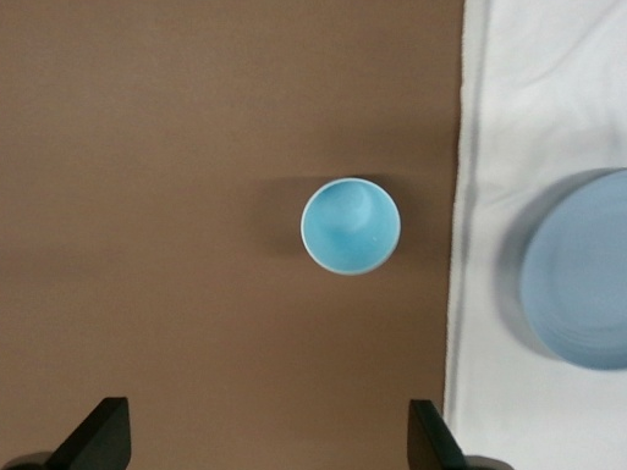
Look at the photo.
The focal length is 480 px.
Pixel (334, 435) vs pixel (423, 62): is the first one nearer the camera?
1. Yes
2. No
2
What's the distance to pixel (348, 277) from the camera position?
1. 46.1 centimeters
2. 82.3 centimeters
1
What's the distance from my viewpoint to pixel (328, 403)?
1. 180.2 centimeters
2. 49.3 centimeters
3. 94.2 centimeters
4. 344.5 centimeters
2
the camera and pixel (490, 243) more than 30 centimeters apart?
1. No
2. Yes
2
